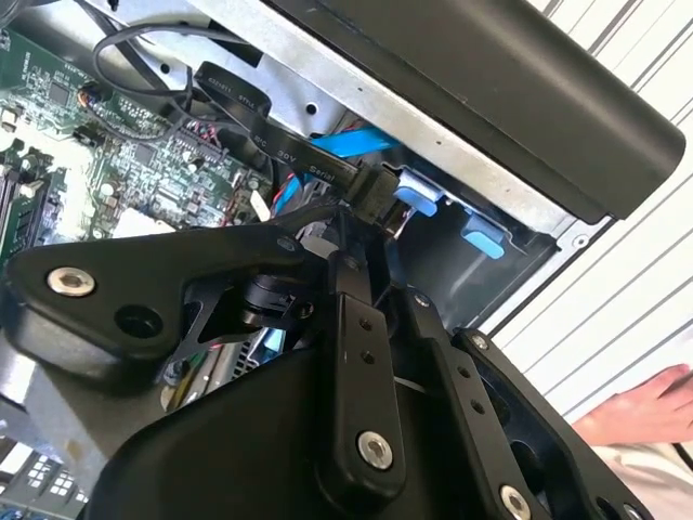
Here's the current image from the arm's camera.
how far apart point <534, 443> and point <92, 88>
(A) 12 in
(B) 19 in
(C) 30 in
-> (A) 12 in
dist point <354, 181> to point <122, 197>?
(A) 22 in
(B) 10 in
-> (B) 10 in
Please tell me the depth of point <667, 39> as seen from the camera.
(A) 6 in
(B) 10 in
(C) 17 in
(D) 4 in
-> (B) 10 in
How far is point <535, 187> to point <667, 39>?
(A) 16 in
(B) 8 in
-> (B) 8 in
Identify whichever of point <354, 181> and point <75, 38> lies farther from the camera.
(A) point <354, 181>
(B) point <75, 38>
-> (B) point <75, 38>
